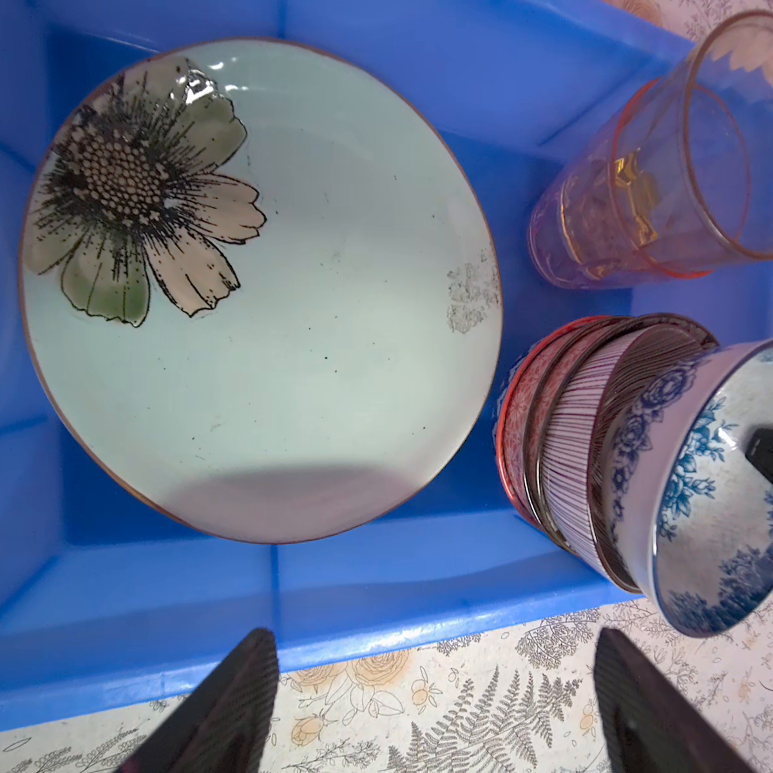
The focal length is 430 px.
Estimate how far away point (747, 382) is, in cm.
19.5
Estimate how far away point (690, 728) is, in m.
0.065
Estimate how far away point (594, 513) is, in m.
0.171
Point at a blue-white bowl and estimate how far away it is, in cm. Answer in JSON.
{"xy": [707, 533], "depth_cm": 20.8}
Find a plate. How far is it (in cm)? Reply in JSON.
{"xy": [260, 288], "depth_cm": 19.8}
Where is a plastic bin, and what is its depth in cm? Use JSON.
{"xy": [33, 602], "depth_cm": 16.5}
